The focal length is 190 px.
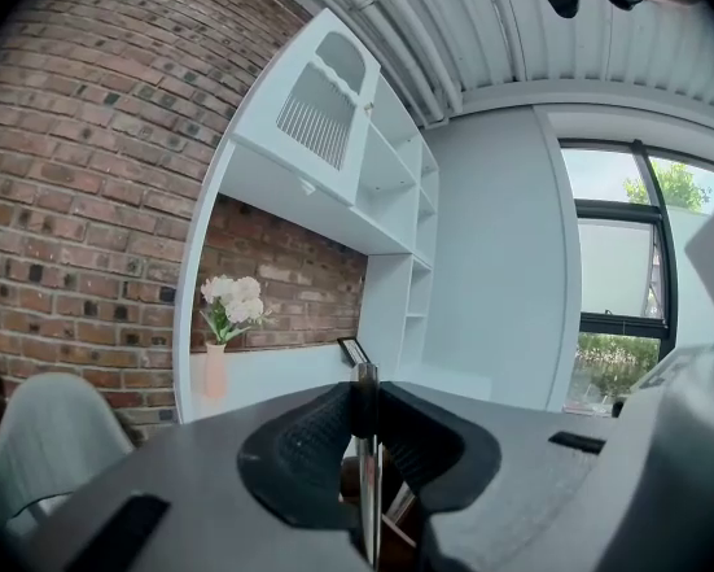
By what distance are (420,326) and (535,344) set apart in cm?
65.8

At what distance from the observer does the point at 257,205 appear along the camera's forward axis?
50.8 centimetres

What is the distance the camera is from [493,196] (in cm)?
106.6

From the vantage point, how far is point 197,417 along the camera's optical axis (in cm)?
28.3

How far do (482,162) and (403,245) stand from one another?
1124mm

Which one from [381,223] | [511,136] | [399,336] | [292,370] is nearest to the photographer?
[292,370]

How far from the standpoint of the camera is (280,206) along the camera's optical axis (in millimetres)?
506

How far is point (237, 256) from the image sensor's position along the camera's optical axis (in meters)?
0.547

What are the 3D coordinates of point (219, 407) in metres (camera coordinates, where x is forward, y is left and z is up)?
(0.339, 0.304, -0.268)

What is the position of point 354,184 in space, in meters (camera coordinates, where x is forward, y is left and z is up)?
(0.456, 0.007, 0.252)

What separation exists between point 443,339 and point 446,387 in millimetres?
352

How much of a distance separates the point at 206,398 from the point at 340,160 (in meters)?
0.637

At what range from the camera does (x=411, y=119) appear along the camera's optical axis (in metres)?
0.745

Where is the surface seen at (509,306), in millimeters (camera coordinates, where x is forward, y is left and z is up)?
(910, -841, -113)

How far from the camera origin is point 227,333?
399 millimetres

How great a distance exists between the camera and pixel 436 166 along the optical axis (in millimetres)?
1041

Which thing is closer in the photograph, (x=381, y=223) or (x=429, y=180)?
(x=381, y=223)

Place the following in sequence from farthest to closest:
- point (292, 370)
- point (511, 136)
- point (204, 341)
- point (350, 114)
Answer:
point (511, 136) → point (292, 370) → point (204, 341) → point (350, 114)

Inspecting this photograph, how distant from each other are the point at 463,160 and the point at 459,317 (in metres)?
1.173

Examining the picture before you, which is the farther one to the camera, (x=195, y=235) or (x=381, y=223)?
(x=381, y=223)

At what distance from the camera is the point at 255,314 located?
37.7 cm

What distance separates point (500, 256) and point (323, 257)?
1.003 metres

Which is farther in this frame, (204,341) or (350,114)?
(204,341)
